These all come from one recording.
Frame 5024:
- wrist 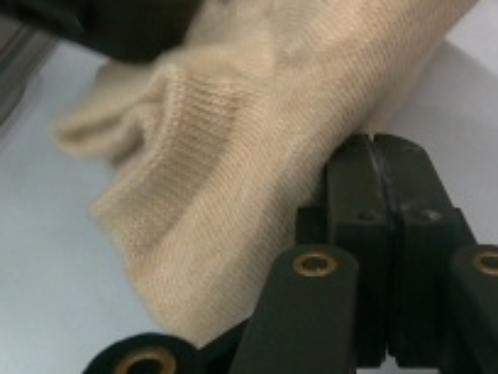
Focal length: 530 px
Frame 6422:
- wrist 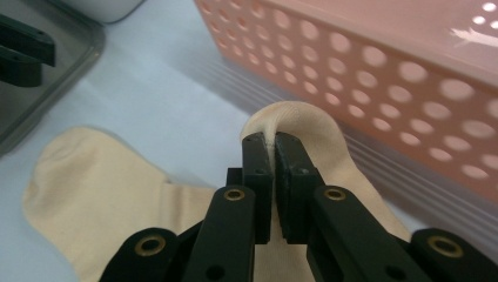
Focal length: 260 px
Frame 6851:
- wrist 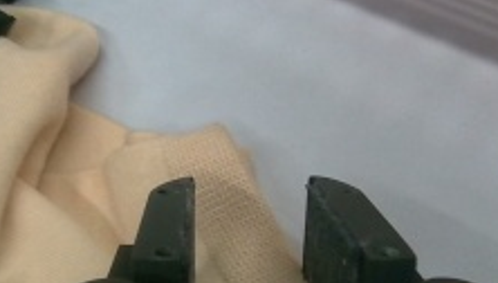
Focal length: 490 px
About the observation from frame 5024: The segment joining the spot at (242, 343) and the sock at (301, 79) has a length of 1.7 inches.
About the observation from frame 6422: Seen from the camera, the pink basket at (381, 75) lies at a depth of 4.2 inches.
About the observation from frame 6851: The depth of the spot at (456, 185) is 5.0 inches.
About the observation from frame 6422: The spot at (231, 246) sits 2.1 inches from the camera.
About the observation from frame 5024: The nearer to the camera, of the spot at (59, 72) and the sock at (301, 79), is the sock at (301, 79).
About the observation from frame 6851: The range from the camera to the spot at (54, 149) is 5.6 inches.
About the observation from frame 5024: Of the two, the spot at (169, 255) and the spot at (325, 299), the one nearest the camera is the spot at (325, 299).
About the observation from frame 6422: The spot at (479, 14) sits 6.9 inches from the camera.
